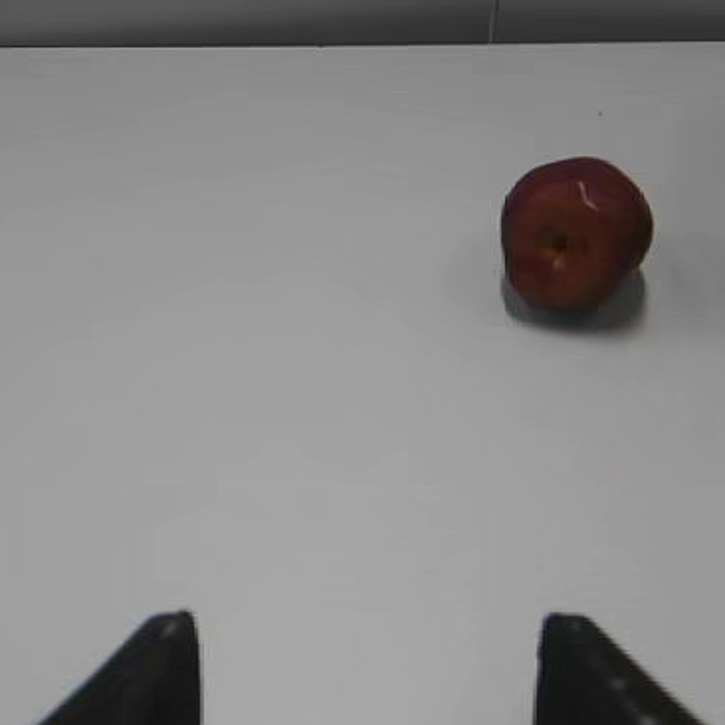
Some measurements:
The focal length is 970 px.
For alignment with the red apple, the direction of travel is right.
